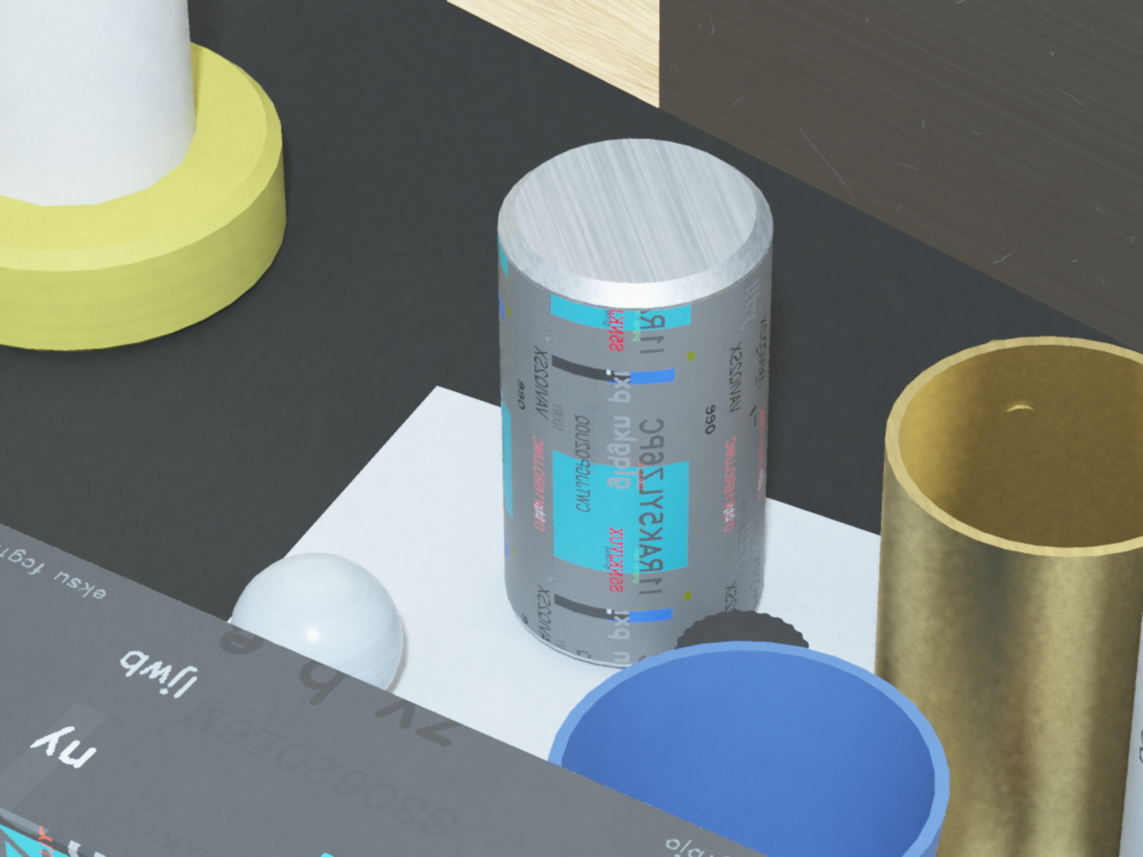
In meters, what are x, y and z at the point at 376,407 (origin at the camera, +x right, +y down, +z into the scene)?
(-0.052, -0.006, 1.255)

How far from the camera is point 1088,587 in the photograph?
3.399 feet

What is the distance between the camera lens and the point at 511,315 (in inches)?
44.04

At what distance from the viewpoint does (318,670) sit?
2.452 ft

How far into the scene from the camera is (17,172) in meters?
1.263

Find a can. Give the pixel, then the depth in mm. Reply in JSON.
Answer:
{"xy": [632, 395], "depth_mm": 1110}

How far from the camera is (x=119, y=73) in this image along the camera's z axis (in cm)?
124.5

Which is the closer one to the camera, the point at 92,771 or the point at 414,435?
the point at 92,771

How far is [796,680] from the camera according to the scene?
1.014 metres

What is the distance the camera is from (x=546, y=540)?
115.1 centimetres

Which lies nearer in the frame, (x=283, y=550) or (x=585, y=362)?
(x=585, y=362)

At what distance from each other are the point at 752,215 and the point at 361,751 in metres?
0.402

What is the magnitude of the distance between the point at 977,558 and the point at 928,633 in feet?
0.105

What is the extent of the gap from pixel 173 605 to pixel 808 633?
0.440 meters

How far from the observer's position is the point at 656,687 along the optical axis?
101.1 cm

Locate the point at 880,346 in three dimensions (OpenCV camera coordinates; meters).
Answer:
(0.084, -0.023, 1.274)

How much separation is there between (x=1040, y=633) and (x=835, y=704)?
0.059m
